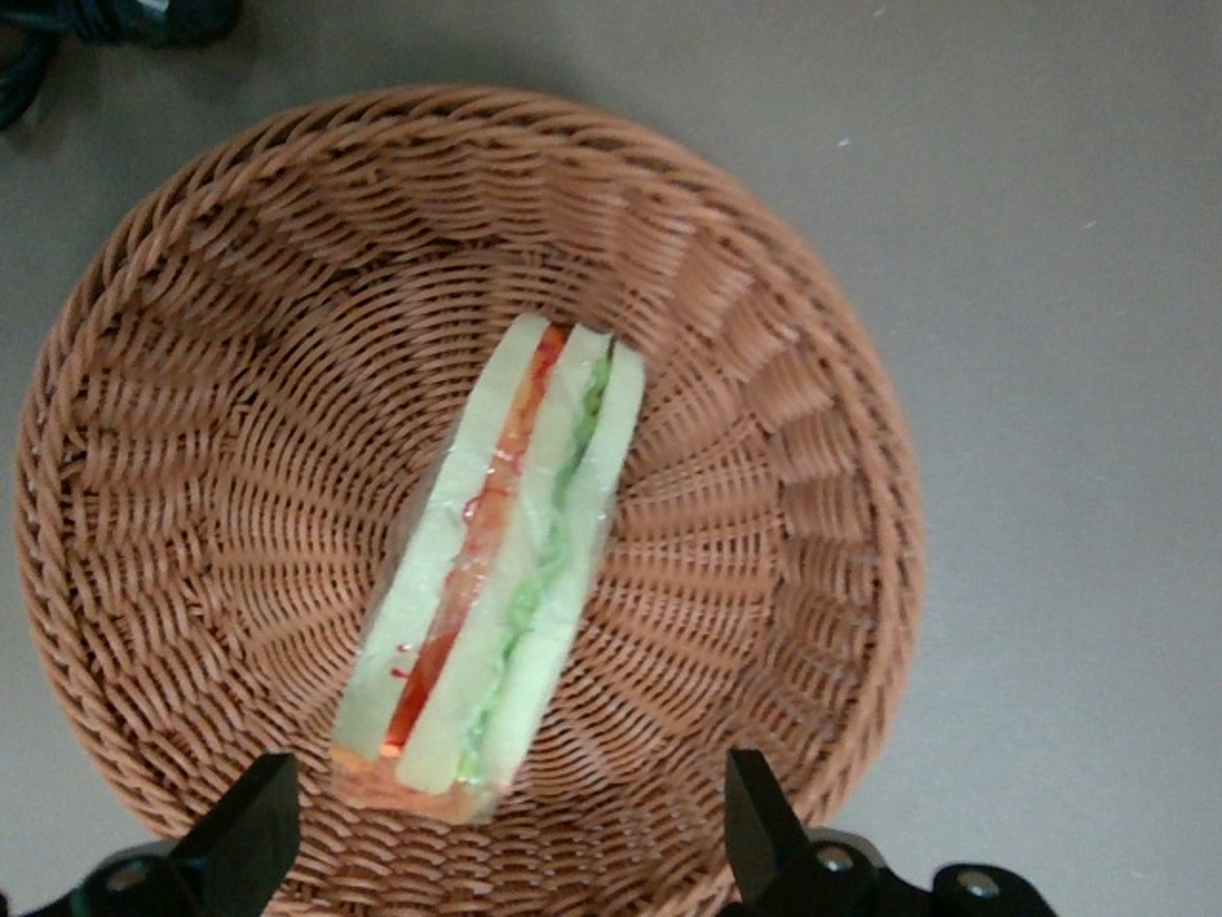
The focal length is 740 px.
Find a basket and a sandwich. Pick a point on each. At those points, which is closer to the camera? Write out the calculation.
Basket: at (264, 354), depth ≈ 26.5 cm
Sandwich: at (478, 610), depth ≈ 19.0 cm
Depths: 19.0 < 26.5
Answer: sandwich
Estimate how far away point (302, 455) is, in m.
0.271
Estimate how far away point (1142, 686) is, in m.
0.287
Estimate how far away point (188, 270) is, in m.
0.229
